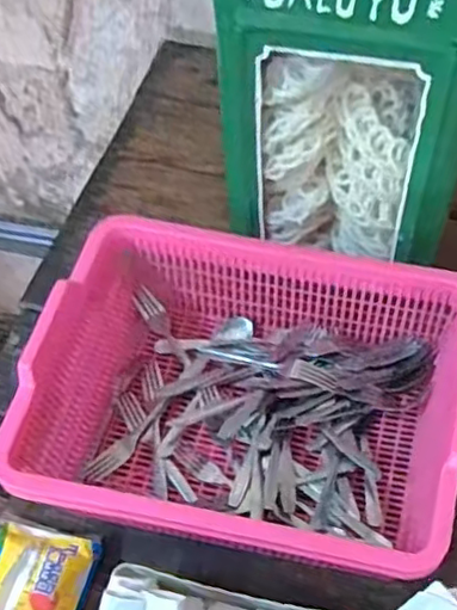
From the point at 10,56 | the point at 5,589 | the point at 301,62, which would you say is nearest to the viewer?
the point at 5,589

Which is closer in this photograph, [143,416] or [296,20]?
[296,20]

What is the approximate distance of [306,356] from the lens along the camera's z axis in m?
0.727

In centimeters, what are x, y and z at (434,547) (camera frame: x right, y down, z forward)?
(16.4, 19.1, 51.5)

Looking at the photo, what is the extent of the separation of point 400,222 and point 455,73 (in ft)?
0.513

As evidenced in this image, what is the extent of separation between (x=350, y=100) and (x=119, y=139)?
0.419 m

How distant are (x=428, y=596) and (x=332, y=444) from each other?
263 millimetres

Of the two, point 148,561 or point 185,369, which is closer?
point 148,561

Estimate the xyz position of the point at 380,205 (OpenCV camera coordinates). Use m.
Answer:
(0.154, -0.093, 0.737)

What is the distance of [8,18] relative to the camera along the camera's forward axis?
50.82 inches

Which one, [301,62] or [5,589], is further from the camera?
[301,62]

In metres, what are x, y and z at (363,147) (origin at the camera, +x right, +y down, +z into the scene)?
(0.128, -0.139, 0.697)

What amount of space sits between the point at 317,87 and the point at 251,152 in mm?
88

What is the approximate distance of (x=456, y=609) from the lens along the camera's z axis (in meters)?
0.394

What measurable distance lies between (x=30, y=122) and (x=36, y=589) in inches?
41.31

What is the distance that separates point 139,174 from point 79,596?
0.551 meters

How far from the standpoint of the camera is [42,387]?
0.643m

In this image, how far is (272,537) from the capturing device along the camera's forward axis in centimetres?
58.6

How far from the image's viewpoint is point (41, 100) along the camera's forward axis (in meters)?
1.406

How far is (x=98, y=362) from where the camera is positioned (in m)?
0.736

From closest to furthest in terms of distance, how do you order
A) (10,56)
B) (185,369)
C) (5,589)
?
1. (5,589)
2. (185,369)
3. (10,56)

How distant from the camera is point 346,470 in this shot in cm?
64.7

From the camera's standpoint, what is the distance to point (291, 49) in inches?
25.74
